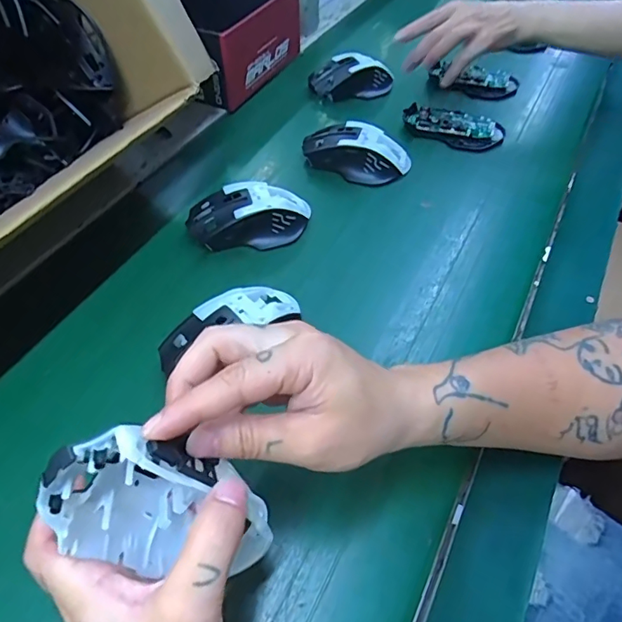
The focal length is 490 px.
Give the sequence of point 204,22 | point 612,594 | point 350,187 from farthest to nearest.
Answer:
1. point 204,22
2. point 350,187
3. point 612,594

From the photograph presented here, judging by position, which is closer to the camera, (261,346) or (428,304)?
(261,346)

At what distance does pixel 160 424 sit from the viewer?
0.212m

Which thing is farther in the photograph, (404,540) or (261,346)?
(404,540)

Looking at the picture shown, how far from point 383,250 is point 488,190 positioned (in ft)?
0.498

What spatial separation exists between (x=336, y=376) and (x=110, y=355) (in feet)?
0.827

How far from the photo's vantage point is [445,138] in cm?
56.5

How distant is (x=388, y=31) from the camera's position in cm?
82.4

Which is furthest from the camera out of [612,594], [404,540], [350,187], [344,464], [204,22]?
[204,22]

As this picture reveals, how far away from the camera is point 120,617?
0.197 meters

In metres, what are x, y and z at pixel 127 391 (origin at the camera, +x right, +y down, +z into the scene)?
(-0.146, 0.064, 0.389)

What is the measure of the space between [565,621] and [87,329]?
17.99 inches

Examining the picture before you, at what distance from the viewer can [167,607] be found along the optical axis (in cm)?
18.8

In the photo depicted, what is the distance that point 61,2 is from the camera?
1.351ft

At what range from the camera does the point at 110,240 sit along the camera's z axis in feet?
1.861

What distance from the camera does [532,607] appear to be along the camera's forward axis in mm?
390

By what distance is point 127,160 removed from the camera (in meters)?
0.544

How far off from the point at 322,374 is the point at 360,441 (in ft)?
0.128

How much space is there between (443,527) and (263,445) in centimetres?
14.9

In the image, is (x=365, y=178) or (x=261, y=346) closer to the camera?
(x=261, y=346)

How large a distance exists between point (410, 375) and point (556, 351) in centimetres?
10.3

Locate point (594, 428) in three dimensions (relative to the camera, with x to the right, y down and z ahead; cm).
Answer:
(17.1, 7.1, 29.5)

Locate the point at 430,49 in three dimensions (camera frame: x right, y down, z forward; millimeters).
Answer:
(134, -295, 552)
